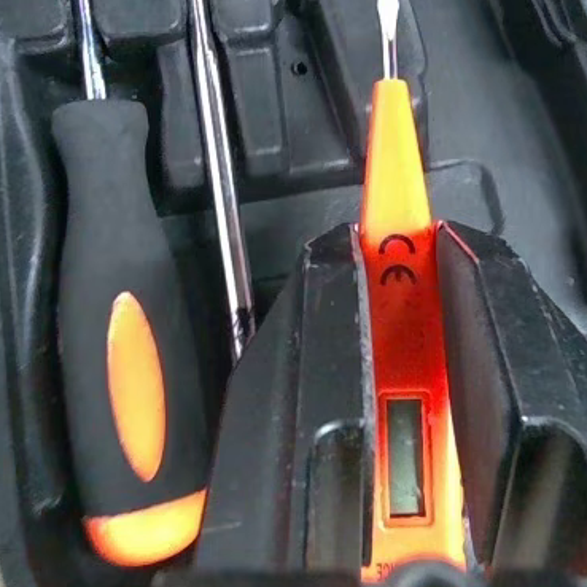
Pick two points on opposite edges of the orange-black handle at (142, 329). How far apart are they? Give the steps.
Physical size ~ 2.2 cm
Endpoints: (59, 339), (188, 324)
Size in pixels = sqrt((188 - 59)**2 + (339 - 324)**2) = 130 px
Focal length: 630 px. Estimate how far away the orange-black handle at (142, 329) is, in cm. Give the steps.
Depth = focal length * physical size / size in pixels = 630 * 2.2 / 130 = 10.7 cm
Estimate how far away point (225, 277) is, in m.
0.12
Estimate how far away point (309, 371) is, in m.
0.07
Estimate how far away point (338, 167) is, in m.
0.14
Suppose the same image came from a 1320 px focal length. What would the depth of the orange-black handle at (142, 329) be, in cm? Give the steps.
Depth = focal length * physical size / size in pixels = 1320 * 2.2 / 130 = 22.3 cm
